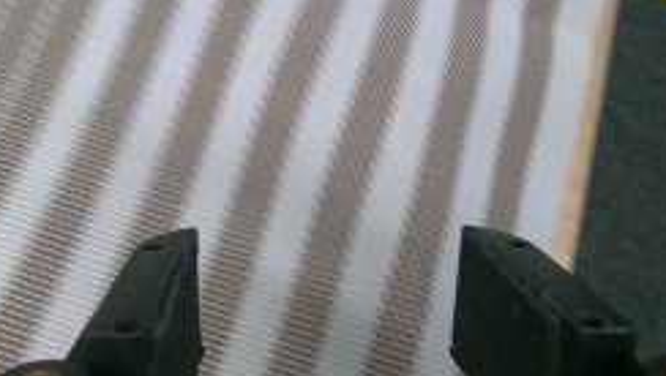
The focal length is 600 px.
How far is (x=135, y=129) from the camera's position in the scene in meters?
0.19

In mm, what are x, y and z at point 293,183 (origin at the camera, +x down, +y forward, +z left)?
(-1, 189, 13)

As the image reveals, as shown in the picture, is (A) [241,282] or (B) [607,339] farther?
(A) [241,282]

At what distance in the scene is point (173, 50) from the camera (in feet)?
0.65

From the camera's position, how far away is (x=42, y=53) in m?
0.19

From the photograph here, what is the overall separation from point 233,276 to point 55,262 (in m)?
0.05

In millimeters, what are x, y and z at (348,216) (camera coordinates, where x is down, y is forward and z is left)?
(9, 189, -4)

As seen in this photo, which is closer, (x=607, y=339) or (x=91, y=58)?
(x=607, y=339)

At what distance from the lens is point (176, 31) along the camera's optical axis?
20.1 centimetres

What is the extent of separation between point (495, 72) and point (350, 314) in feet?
0.34

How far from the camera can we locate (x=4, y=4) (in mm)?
193

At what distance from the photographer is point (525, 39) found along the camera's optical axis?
22.9 centimetres

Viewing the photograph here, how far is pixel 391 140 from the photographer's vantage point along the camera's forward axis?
20.2 centimetres

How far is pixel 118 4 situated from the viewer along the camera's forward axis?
20.1 cm

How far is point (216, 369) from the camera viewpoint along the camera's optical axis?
0.530 ft

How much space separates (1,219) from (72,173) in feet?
0.08

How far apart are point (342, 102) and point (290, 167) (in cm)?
3.0

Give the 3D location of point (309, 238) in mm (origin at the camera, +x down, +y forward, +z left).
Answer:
(16, 184, 8)

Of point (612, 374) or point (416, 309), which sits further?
point (416, 309)

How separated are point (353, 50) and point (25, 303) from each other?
13.4 centimetres

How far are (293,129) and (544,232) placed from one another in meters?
0.09
